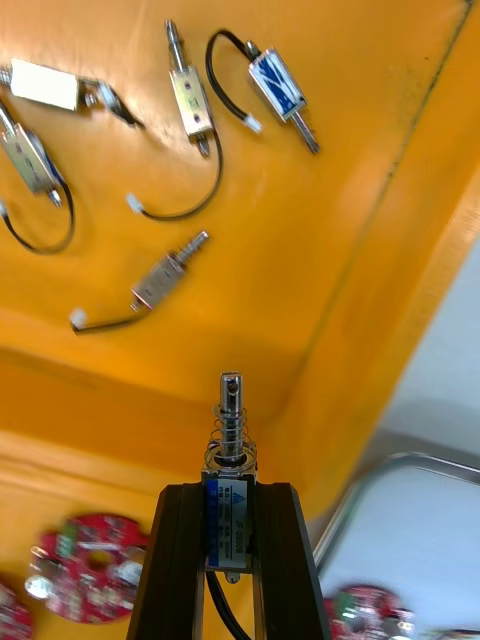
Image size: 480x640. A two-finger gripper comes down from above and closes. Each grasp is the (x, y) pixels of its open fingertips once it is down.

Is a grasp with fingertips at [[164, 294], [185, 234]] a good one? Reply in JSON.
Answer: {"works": false, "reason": "too_narrow"}

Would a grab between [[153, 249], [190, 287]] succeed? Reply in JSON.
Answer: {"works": true}

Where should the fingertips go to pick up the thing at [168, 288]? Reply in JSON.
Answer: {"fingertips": [[150, 242], [198, 287]]}

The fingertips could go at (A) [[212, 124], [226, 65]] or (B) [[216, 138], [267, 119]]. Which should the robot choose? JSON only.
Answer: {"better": "B", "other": "blocked"}

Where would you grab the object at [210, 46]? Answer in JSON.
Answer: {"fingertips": [[195, 109], [243, 81]]}

